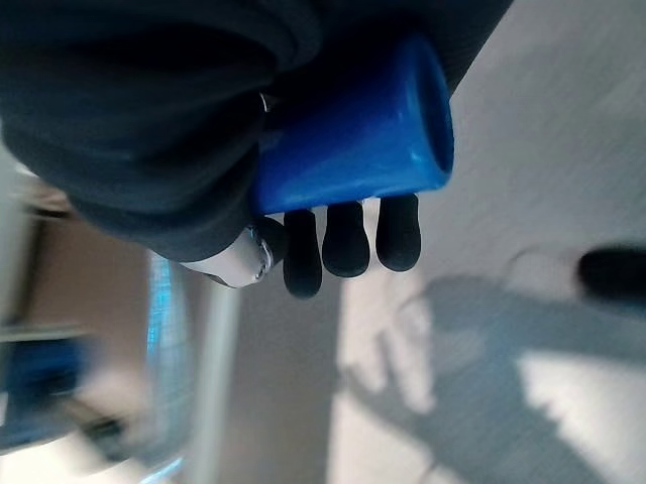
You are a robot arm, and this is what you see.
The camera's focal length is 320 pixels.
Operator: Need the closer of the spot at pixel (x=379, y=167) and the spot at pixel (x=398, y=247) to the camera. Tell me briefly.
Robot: the spot at pixel (x=379, y=167)
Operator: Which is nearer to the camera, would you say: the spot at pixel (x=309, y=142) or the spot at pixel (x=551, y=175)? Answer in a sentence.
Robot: Pretty sure it's the spot at pixel (x=309, y=142).
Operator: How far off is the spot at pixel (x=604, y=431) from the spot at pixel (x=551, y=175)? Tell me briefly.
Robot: Looks like 6.0 in.
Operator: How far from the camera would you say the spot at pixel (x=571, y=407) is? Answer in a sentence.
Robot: Its depth is about 7.5 in.
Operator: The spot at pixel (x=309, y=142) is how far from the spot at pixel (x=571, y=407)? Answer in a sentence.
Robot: That's roughly 8.8 in.
